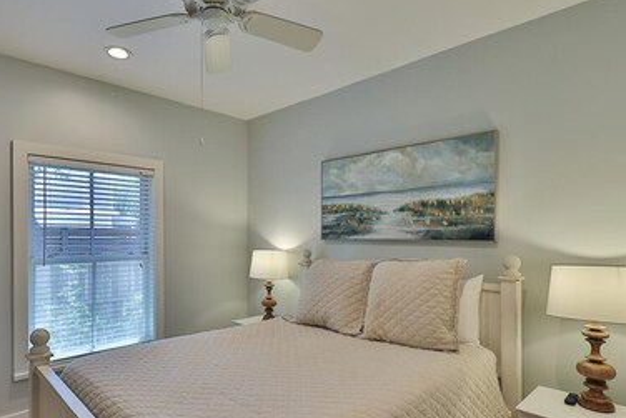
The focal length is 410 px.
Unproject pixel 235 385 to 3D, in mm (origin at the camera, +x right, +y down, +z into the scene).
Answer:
(-321, 715, 1569)

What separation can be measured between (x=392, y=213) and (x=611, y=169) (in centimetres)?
119

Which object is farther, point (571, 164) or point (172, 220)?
point (172, 220)

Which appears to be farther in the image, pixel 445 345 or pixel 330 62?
pixel 330 62

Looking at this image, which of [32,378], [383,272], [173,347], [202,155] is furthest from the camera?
[202,155]

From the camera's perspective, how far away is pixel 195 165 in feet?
11.9

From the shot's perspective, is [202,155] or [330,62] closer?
[330,62]

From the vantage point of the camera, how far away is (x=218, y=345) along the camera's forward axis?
7.00ft

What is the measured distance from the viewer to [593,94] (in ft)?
7.66

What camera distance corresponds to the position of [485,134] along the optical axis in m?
2.63

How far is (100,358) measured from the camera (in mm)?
1789

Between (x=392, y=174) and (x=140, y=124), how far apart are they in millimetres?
2022

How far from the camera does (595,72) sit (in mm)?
2340

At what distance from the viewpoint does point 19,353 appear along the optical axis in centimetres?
244

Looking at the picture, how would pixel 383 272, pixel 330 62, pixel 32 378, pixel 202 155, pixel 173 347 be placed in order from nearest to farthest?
pixel 32 378
pixel 173 347
pixel 383 272
pixel 330 62
pixel 202 155

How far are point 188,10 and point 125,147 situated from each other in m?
1.65

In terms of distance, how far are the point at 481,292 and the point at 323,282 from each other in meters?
0.92

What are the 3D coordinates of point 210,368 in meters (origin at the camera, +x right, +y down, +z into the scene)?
(-0.47, 0.73, 1.75)

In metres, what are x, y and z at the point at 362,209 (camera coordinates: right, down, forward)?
(0.33, 0.02, 3.14)

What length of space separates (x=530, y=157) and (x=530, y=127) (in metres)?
0.17

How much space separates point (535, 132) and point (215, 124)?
2567mm

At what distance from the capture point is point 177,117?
353cm

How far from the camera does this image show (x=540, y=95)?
2496 millimetres
